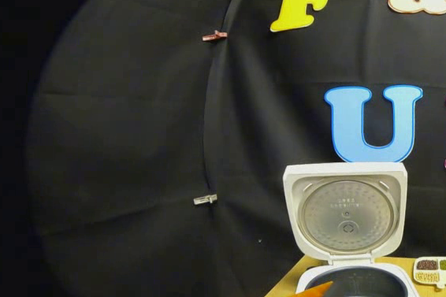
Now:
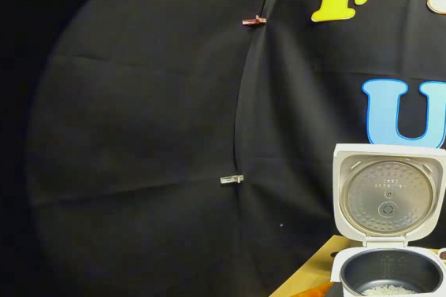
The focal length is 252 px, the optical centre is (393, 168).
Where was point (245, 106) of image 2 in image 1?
[212, 124]
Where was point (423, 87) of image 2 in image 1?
[388, 92]
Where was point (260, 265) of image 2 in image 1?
[244, 281]
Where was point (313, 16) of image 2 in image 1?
[272, 27]
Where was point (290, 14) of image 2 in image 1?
[249, 26]
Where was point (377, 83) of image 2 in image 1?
[340, 92]
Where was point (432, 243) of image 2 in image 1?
[410, 251]
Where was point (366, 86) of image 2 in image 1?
[329, 95]
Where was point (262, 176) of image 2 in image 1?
[235, 194]
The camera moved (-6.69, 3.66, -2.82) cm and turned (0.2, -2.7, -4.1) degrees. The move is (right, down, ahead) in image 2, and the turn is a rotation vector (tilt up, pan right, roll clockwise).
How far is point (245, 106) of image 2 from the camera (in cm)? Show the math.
Same point in image 1: (212, 124)
Lens distortion: too large to triangulate
Estimated depth: about 84.4 cm
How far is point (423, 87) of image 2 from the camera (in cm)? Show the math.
Same point in image 1: (388, 92)
Lens distortion: too large to triangulate
Estimated depth: about 83.5 cm
